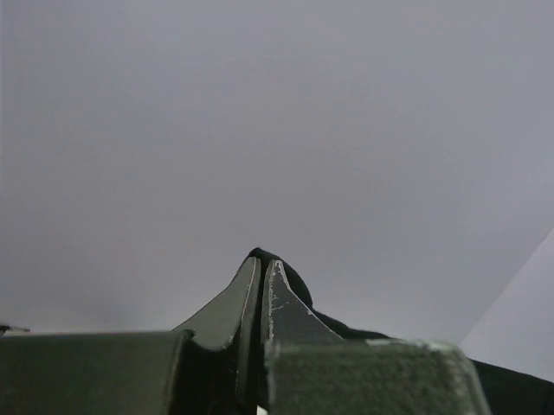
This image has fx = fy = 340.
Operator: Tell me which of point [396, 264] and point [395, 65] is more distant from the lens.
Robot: point [396, 264]
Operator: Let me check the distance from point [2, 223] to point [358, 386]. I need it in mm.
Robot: 769
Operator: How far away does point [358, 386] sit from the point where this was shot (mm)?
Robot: 31
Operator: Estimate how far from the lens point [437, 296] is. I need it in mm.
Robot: 899
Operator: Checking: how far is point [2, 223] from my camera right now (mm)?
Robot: 603
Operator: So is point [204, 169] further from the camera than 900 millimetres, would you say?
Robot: no
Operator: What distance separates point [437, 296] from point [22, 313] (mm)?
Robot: 985
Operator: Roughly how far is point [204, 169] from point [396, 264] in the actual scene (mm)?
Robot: 505
